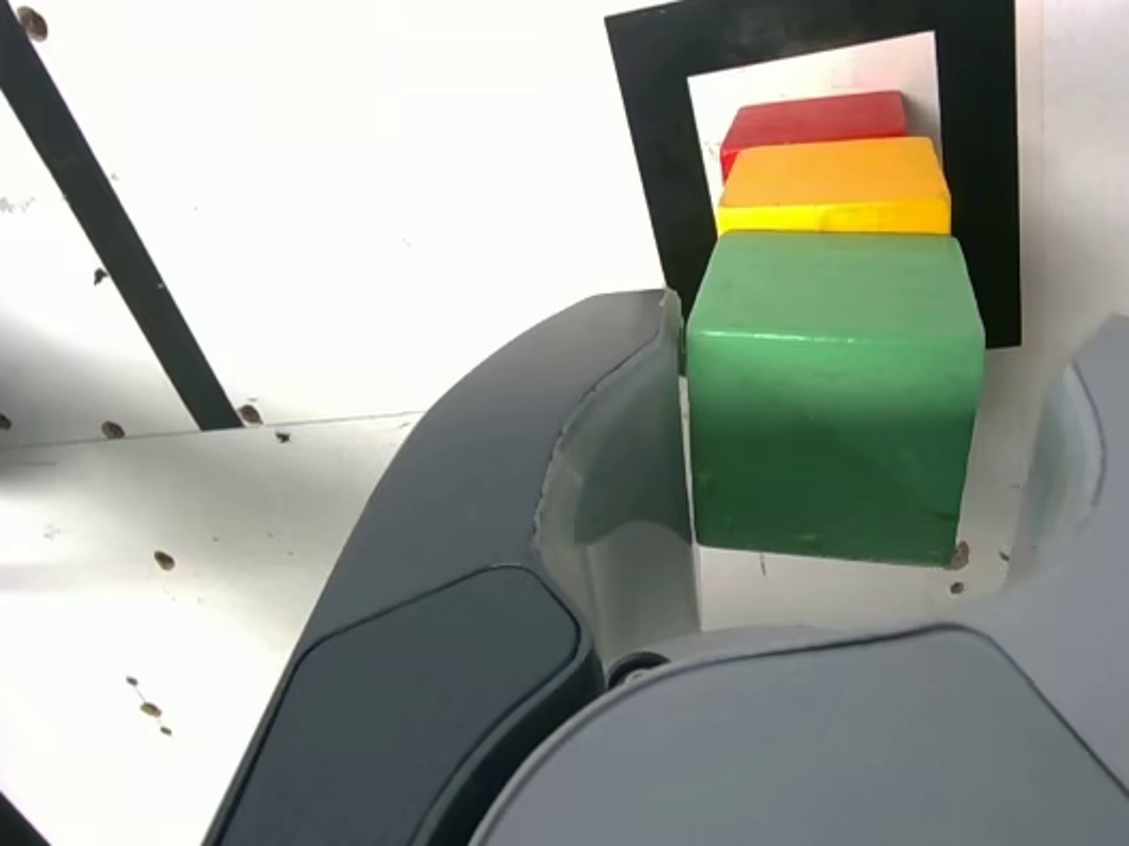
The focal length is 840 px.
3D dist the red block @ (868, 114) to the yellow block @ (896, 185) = 5.3 cm
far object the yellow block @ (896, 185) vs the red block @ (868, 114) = the red block
